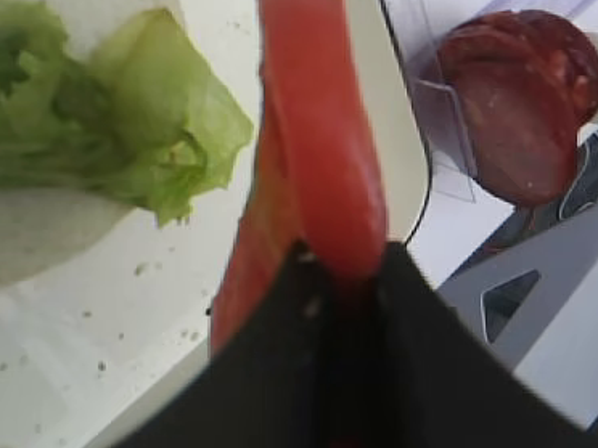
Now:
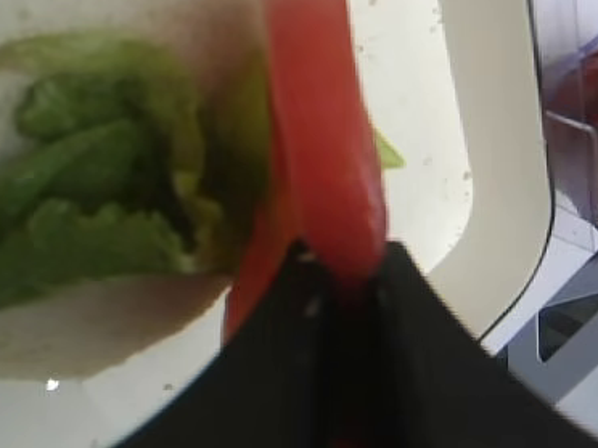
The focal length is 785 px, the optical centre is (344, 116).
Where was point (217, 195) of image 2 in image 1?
[89, 119]
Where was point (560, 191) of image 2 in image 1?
[440, 150]
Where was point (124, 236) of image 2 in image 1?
[6, 141]
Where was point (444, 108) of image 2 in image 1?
hidden
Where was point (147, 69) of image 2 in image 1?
[30, 26]
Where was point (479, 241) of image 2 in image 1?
hidden
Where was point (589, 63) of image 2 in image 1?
[450, 35]
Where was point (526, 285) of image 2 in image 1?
[412, 229]
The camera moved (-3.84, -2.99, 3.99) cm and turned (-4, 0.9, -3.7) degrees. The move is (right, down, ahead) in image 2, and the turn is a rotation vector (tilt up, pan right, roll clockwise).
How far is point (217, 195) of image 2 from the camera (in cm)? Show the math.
Same point in image 1: (89, 119)
Lens distortion: small
With the camera's turn undone = (89, 119) rotated by (4, -0.9, 3.7) degrees = (77, 47)
Shift in y = 47 − 195 = -148 px
Pixels from centre = 47 − 116 = -69 px
Depth = (focal length × move down − pixels from centre × move ahead) ÷ shift = (785 × (-2.99) − (-69) × 3.99) ÷ (-148) = (-2347.15 − (-275.31)) ÷ (-148) = -2071.84 ÷ (-148) = 14.0 cm
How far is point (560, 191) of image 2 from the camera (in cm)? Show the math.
Same point in image 1: (440, 150)
Lens distortion: small
With the camera's turn undone = (440, 150) rotated by (4, -0.9, 3.7) degrees = (427, 101)
Shift in x = 427 − 560 = -133 px
Pixels from centre = 427 − 344 = 83 px
Depth = (focal length × move right − pixels from centre × move ahead) ÷ shift = (785 × (-3.84) − 83 × 3.99) ÷ (-133) = (-3014.4 − 331.17) ÷ (-133) = -3345.57 ÷ (-133) = 25.2 cm
